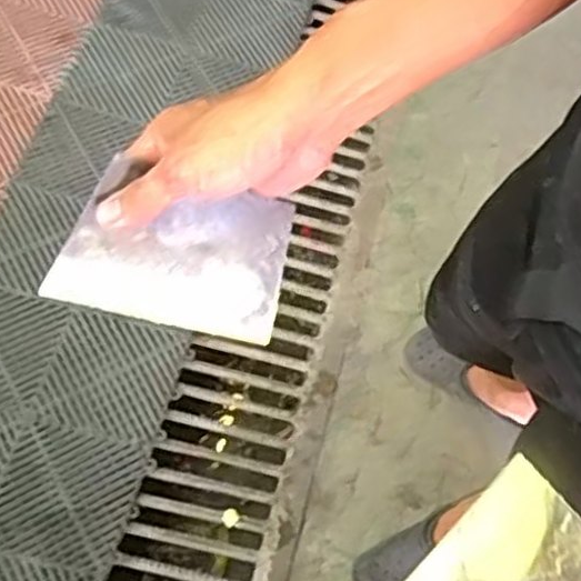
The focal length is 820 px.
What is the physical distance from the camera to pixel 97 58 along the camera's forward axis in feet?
5.520

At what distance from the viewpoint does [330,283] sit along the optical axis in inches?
59.24

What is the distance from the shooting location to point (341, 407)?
1.381 m

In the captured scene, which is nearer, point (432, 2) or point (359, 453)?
point (432, 2)

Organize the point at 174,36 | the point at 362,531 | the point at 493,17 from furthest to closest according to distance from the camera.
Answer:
the point at 174,36
the point at 362,531
the point at 493,17

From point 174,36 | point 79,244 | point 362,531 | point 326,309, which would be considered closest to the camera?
point 79,244

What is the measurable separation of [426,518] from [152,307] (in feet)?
2.792

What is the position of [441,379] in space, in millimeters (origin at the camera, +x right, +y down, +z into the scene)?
(254, 149, 1345)

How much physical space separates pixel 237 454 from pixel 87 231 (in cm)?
91.5

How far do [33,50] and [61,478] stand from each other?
861mm

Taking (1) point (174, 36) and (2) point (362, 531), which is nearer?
(2) point (362, 531)

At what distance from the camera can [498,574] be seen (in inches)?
17.38

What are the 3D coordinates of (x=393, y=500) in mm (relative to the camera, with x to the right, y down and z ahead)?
(169, 339, 1307)

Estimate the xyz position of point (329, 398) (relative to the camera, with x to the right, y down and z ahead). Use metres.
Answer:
(0.069, 0.182, 1.385)

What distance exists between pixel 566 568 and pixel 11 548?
1.044 meters

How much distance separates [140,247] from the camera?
20.79 inches

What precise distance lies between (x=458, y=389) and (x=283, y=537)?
36.9cm

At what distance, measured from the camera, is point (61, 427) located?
1.356m

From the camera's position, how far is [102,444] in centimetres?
134.6

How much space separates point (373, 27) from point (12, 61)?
139.8 centimetres

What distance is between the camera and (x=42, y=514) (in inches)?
51.21

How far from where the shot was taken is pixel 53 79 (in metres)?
1.650
